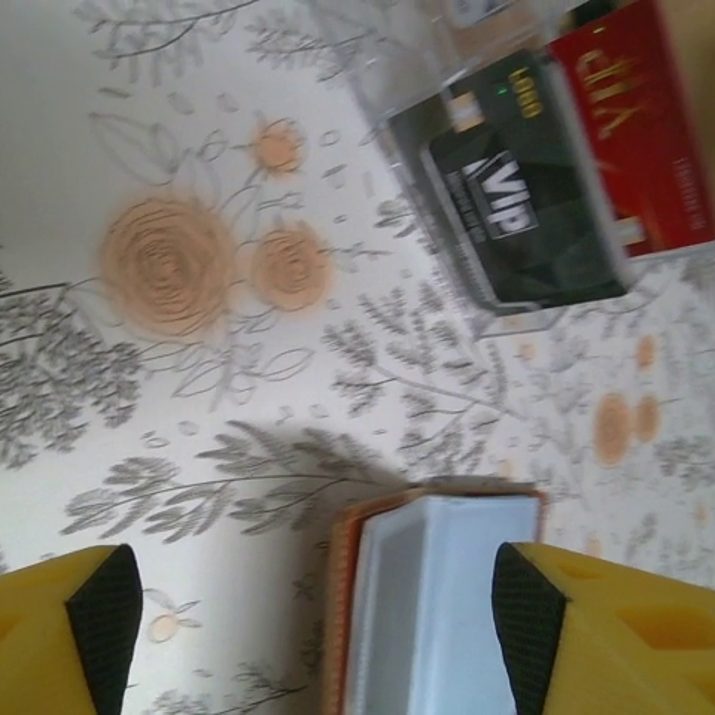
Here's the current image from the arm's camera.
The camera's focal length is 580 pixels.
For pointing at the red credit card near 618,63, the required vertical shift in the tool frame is up.
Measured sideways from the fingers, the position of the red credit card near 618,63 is 10 cm to the right.
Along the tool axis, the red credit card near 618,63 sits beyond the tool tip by 14 cm.
